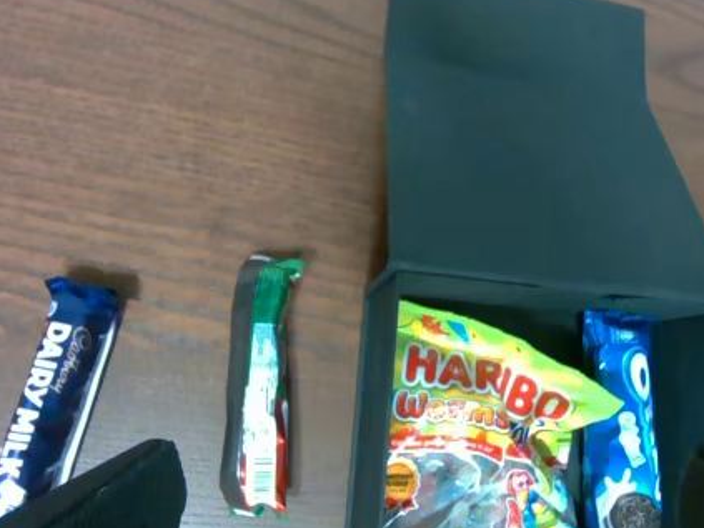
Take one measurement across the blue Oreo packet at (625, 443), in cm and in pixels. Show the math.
Real span ≈ 4.0 cm
Opposite edges: (583, 445), (655, 442)
Span in pixels = √((655 - 583)² + (445 - 442)²) = 72 px
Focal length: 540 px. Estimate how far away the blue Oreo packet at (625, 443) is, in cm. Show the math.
Depth = focal length · real span / span in pixels = 540 · 4.0 / 72 = 30.0 cm
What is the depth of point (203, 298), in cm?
30.7
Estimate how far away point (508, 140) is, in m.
0.331
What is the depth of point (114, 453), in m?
0.283
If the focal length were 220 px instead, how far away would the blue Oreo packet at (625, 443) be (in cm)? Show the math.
Depth = focal length · real span / span in pixels = 220 · 4.0 / 72 = 12.2 cm
